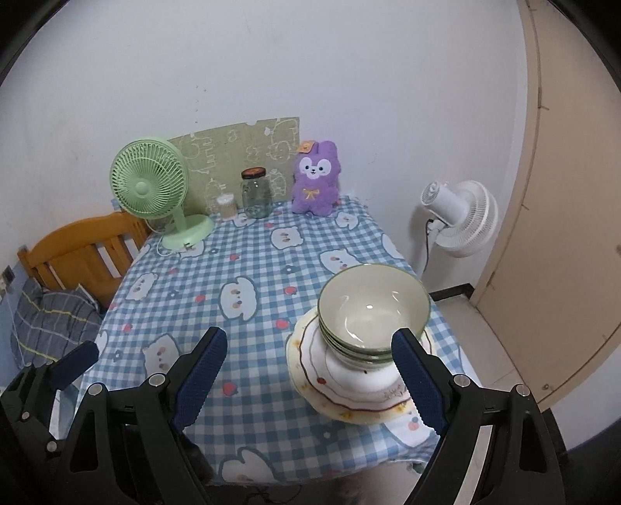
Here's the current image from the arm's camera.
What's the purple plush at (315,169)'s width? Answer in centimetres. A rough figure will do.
13 centimetres
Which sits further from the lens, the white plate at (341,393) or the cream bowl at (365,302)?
the cream bowl
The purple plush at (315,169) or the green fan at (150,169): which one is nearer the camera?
the green fan
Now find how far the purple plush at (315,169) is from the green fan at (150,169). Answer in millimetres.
430 millimetres
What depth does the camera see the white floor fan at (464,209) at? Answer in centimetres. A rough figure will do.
66 centimetres
